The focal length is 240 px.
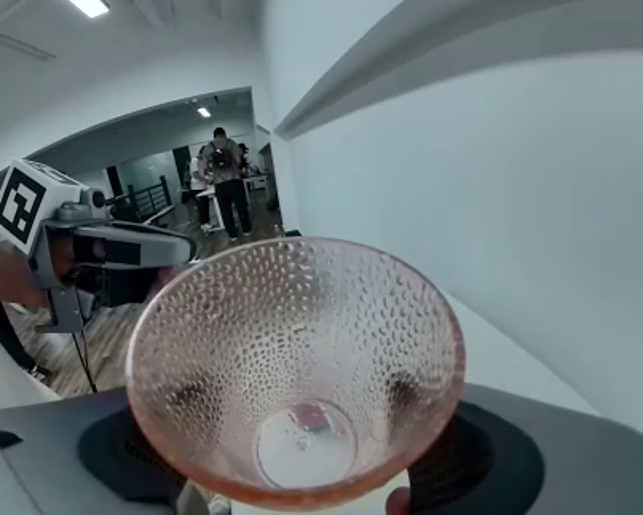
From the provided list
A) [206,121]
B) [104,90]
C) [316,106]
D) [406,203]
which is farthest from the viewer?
[206,121]

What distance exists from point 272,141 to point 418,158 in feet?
9.72

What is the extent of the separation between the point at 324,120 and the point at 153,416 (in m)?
1.77

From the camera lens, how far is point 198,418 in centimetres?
7.9

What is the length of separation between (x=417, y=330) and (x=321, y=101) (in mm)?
1759

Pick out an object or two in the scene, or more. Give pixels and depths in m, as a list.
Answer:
- cup (294, 365): 0.108 m

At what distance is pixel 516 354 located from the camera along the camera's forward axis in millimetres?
420

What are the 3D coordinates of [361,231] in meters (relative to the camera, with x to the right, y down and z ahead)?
(0.225, -0.143, 1.349)

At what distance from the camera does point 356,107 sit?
3.469ft

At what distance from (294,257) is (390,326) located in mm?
49

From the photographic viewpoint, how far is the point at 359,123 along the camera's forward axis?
1075mm

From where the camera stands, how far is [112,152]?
164.07 inches

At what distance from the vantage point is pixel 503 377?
382 millimetres

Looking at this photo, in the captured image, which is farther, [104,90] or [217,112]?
[217,112]

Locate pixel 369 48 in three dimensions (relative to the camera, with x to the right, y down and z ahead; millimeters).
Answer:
(172, -695, 654)

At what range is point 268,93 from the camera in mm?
2855

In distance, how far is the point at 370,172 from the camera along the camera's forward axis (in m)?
1.09

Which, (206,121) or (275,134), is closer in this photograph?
(275,134)
